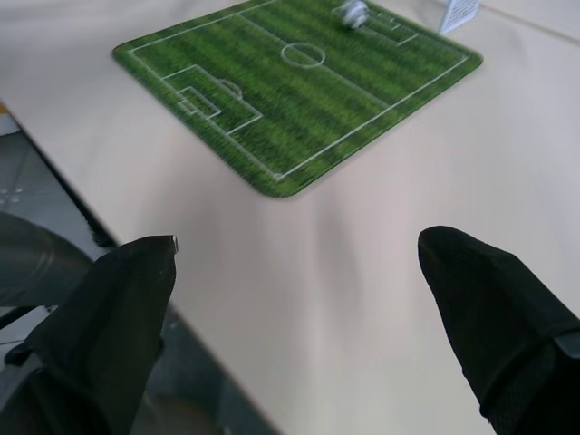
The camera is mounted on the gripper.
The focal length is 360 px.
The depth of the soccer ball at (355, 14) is 314 mm.
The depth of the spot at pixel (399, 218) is 196 mm.
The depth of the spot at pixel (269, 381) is 145 mm.
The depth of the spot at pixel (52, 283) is 454 mm.
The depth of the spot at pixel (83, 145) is 224 mm.
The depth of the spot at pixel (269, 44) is 299 mm.
